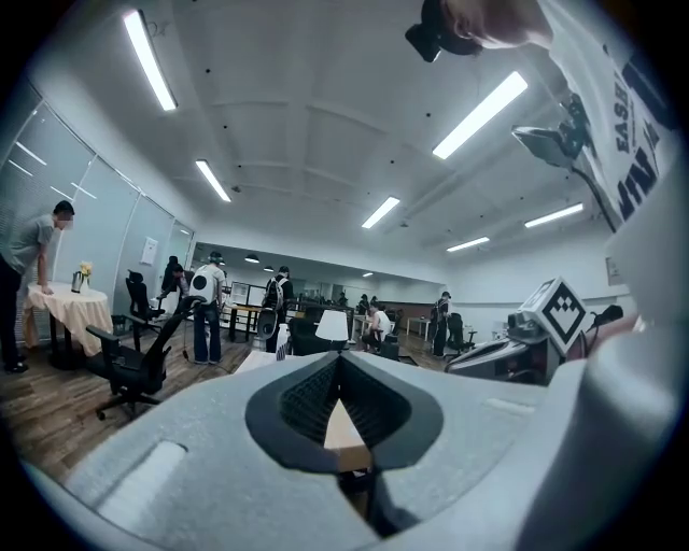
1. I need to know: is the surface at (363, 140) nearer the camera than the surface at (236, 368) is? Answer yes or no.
No.
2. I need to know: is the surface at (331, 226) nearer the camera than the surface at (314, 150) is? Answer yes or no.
No.
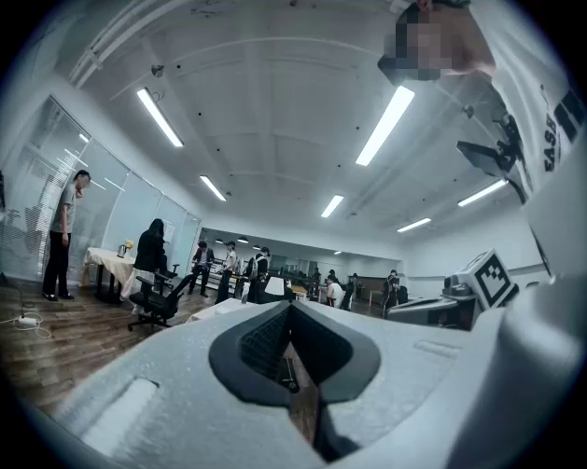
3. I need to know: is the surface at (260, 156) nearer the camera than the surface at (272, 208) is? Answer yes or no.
Yes.
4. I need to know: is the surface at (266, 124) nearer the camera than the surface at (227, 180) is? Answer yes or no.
Yes.
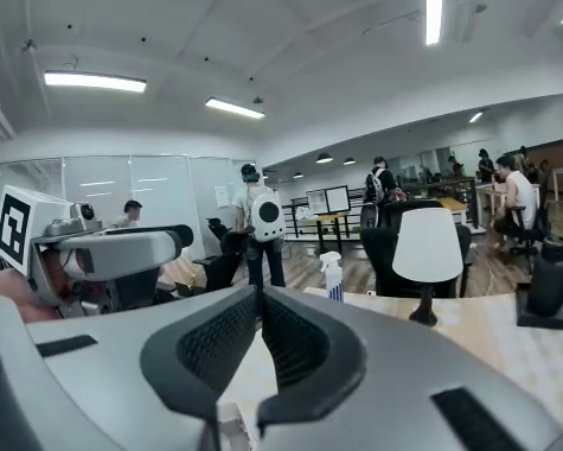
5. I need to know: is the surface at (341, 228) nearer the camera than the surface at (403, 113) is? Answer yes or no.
No.
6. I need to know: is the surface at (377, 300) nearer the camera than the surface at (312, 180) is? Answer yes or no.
Yes.
